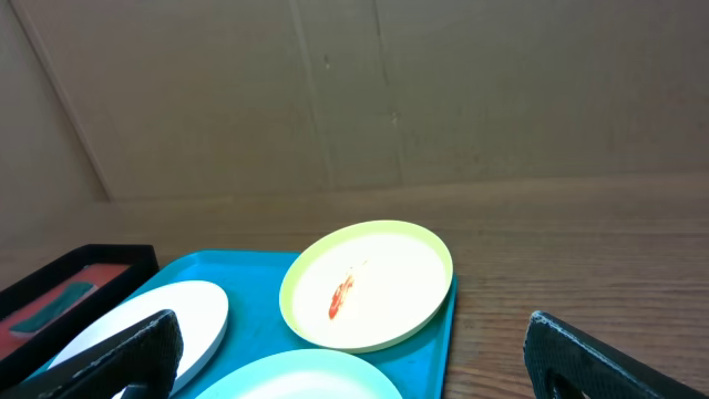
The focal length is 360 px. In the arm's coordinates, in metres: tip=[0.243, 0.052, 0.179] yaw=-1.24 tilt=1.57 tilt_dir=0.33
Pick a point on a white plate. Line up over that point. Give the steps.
White plate: at (195, 298)
Where the gripper would land: below the picture
Error right in the picture ≈ -0.231 m
Error up in the picture ≈ 0.272 m
Picture right, in the arm's axes = (cos(yaw), sin(yaw)) = (cos(-1.24), sin(-1.24)) = (0.325, -0.946)
Picture up, in the arm's axes = (-sin(yaw), cos(yaw)) = (0.946, 0.325)
Move = error right × picture right + error up × picture up = -0.231 × (0.325, -0.946) + 0.272 × (0.946, 0.325) = (0.182, 0.307) m
Goal = tip + move = (0.243, 0.052) + (0.182, 0.307) = (0.425, 0.359) m
Length of the move = √(0.182² + 0.307²) = 0.357 m
Lined up already (within 0.02 m)? 0.357 ≥ 0.02, so no
